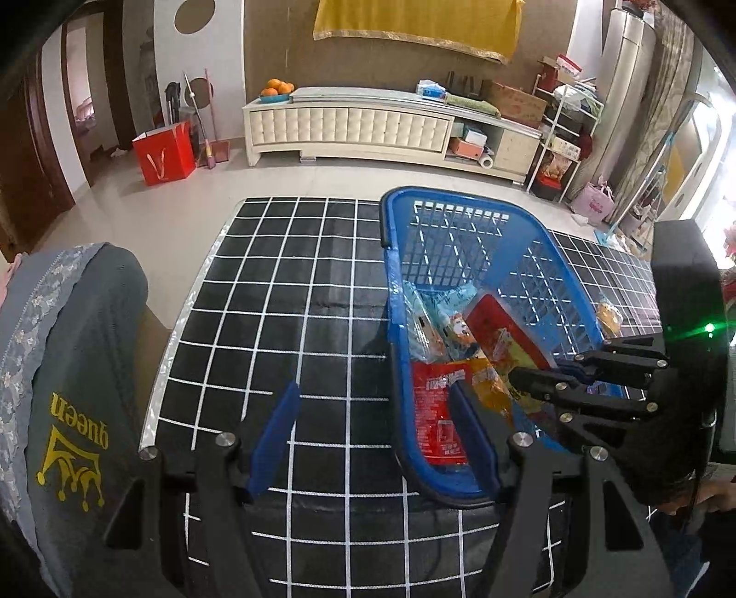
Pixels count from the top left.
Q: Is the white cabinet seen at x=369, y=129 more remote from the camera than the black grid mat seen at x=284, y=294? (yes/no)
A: Yes.
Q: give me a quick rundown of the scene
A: It's a living room with a table under a black and white grid cover, and a blue basket of snack packets sits on it. Black gripper hardware shows in the foreground, with a long low cabinet, a red bag and a shelf rack at the back. A chair with a grey cover is on the left.
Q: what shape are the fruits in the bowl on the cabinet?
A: They're round.
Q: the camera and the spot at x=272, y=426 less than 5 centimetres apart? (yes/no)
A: No.
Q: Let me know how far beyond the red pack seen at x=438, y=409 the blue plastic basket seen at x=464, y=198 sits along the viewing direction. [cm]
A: 3.8
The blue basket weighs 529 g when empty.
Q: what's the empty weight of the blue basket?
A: 529 g
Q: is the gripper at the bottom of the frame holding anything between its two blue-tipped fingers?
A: No, those fingers are open with nothing gripped between them.
